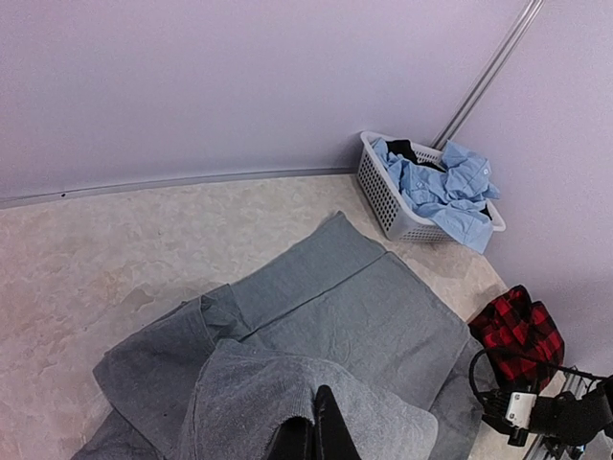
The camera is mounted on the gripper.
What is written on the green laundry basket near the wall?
The basket is white, with no visible writing.

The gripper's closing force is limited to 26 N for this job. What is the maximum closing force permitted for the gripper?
26 N

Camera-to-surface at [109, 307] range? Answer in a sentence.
Measured from the camera, the surface at [109, 307] is 36.0 centimeters away.

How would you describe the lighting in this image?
The scene is lit by soft, fairly even light with a slightly purple cast on the walls.

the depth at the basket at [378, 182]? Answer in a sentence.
The estimated depth of the basket at [378, 182] from the camera is 65.5 centimeters.

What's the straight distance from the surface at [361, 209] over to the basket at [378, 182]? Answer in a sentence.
Going straight from the surface at [361, 209] to the basket at [378, 182] covers 6.9 centimeters.

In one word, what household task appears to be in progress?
Folding

